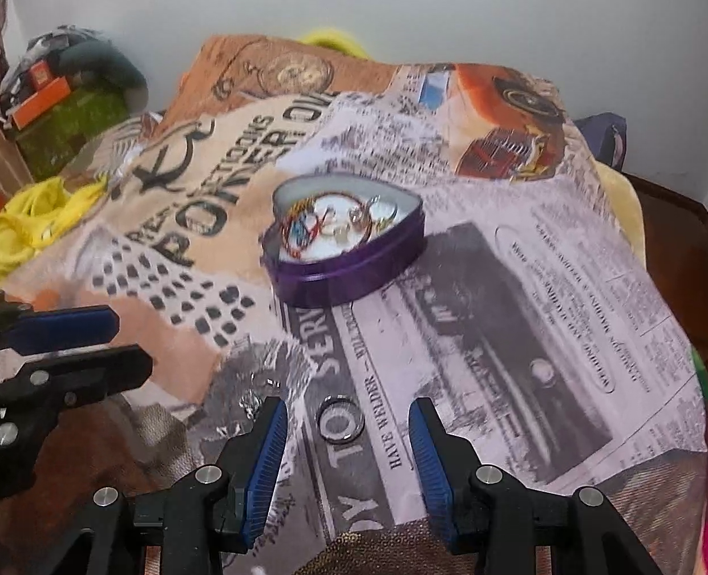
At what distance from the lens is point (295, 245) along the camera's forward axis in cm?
20.5

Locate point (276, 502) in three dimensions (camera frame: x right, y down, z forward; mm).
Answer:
(-31, 86, 120)

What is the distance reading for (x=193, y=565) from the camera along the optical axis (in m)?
0.04

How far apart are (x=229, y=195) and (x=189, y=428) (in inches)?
7.13

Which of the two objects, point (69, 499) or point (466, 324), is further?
point (466, 324)

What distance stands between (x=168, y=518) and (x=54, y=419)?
0.181ft

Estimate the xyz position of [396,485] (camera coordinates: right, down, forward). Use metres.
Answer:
(0.018, 0.079, 0.125)

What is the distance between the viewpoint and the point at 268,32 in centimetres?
112.3

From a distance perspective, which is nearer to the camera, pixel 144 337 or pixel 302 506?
pixel 302 506

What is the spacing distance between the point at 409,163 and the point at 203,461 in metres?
0.28

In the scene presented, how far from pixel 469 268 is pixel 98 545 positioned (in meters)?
0.22

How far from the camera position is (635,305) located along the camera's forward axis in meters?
0.19

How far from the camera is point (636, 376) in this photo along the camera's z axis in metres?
0.15

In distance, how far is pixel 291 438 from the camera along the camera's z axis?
0.14m

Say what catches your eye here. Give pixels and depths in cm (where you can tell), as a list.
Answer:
- dark ring (339, 418)
- purple heart-shaped tin (344, 281): 19.1 cm
- red-and-gold bracelet (297, 229)

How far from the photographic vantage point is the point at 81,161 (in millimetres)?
861

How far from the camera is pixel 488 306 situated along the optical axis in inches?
7.38
